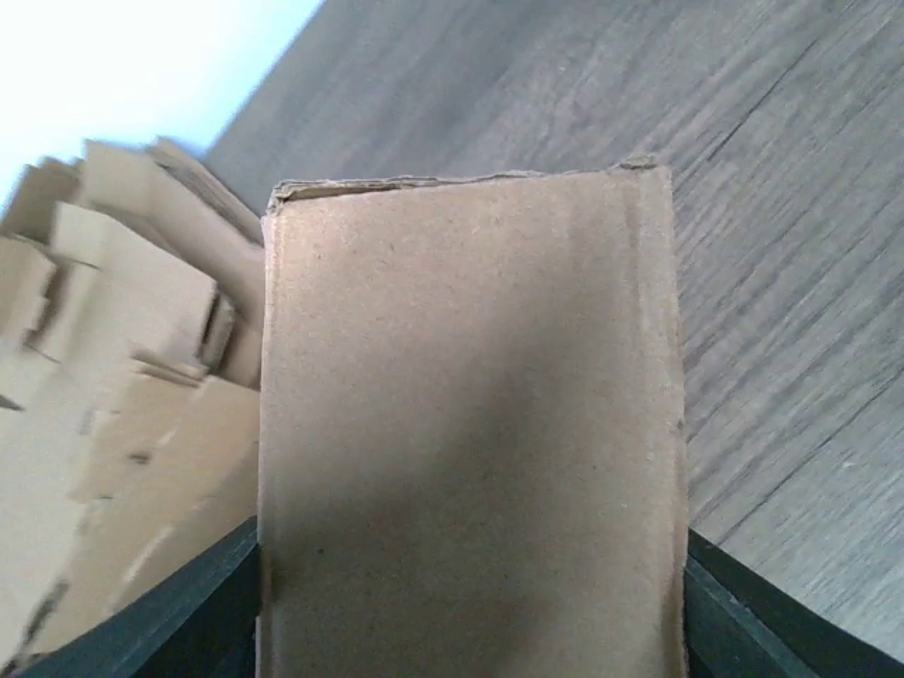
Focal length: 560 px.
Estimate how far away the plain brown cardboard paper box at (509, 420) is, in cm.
8.2
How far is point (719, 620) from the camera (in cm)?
6.3
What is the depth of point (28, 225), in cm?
47.4
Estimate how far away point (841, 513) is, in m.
0.206
